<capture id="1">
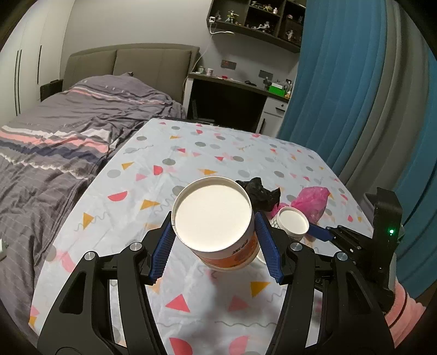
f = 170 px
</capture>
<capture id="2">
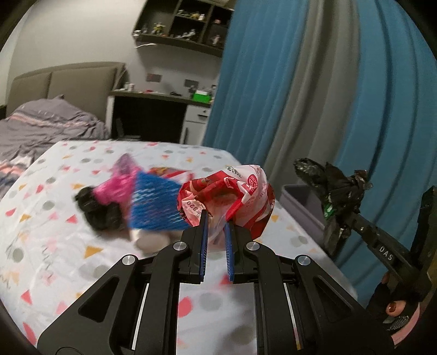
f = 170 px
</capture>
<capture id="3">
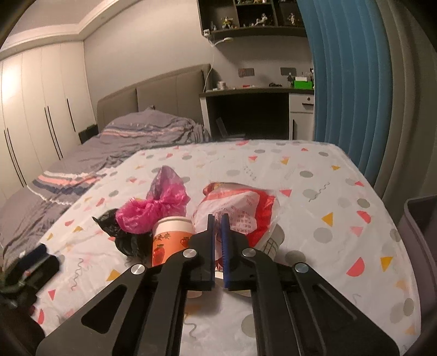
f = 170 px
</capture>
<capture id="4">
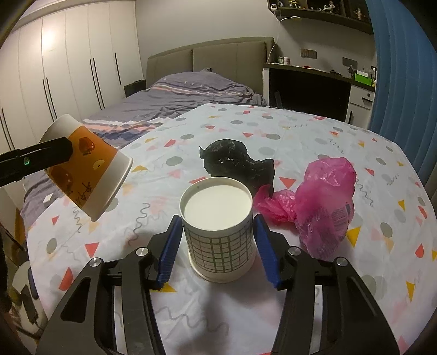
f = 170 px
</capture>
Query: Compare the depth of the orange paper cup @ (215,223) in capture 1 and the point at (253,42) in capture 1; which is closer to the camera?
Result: the orange paper cup @ (215,223) in capture 1
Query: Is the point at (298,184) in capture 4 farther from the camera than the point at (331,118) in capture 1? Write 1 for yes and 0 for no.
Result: 0
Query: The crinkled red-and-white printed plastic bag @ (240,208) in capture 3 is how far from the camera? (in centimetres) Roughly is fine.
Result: 14 centimetres
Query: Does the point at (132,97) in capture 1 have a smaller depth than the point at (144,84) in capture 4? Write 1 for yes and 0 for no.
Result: 1
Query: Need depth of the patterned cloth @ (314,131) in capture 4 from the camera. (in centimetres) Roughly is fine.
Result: 38 centimetres
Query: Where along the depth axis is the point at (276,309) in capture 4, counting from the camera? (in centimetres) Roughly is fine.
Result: 11 centimetres
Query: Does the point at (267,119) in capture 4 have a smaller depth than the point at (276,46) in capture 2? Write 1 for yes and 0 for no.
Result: 1
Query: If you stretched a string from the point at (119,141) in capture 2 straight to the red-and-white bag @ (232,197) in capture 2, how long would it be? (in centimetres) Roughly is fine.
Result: 63 centimetres
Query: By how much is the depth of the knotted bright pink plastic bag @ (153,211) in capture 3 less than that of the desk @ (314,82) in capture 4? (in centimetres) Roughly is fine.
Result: 89 centimetres
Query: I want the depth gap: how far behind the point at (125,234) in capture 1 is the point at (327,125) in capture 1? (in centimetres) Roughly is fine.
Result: 62 centimetres
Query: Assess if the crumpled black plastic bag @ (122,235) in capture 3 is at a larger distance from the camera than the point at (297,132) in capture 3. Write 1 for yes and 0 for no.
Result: 0
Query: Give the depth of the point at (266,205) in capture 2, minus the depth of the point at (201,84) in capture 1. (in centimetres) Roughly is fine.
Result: -138 centimetres
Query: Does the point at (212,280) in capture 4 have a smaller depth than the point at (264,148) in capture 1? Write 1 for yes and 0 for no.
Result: 1
